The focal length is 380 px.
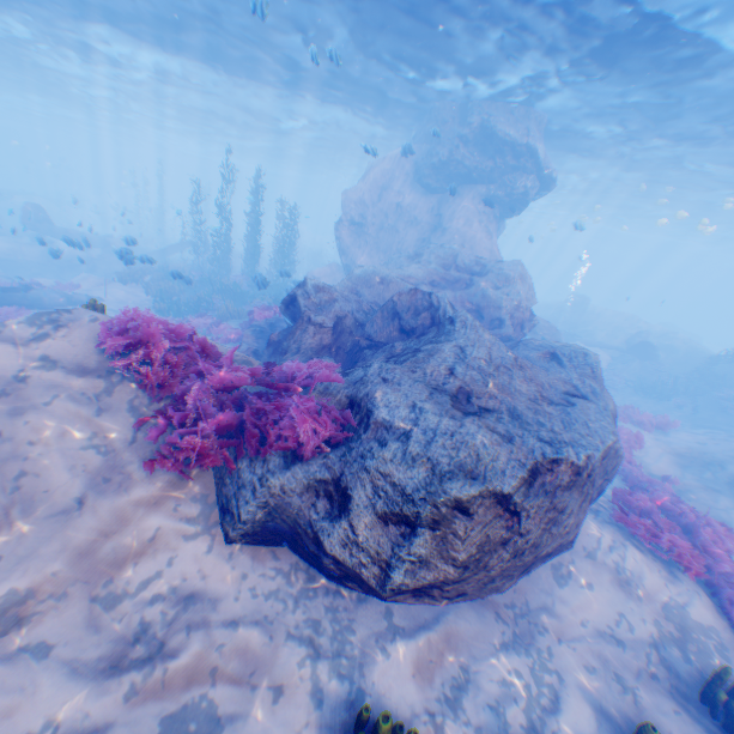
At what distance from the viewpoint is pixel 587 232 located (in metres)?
66.4

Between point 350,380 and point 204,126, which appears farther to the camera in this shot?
point 204,126

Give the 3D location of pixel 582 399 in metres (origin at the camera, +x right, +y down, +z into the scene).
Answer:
(4.18, 0.62, 7.43)

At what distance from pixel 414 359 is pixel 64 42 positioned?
1184 inches

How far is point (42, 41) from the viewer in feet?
73.5

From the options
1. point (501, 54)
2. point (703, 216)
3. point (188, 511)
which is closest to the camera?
point (188, 511)

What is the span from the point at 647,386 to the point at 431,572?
2480cm

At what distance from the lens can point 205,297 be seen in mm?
20573

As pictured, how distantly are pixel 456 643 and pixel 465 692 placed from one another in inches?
23.3

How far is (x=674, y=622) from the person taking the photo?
639cm

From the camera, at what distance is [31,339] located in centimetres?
511

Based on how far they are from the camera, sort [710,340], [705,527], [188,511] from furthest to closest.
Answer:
1. [710,340]
2. [705,527]
3. [188,511]

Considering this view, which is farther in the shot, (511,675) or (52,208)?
(52,208)

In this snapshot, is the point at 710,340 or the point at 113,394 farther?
the point at 710,340

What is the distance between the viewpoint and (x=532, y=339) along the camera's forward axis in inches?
415

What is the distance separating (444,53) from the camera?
15444 millimetres

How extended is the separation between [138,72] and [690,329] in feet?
274

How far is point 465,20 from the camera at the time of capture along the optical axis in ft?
42.9

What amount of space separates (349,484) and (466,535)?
1499 millimetres

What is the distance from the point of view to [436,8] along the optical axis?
1272 centimetres

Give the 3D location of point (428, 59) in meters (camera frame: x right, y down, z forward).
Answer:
(2.59, -13.06, 16.18)

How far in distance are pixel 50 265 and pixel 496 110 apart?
31.1 metres

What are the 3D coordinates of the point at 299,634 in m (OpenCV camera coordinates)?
(-0.78, 3.12, 4.50)
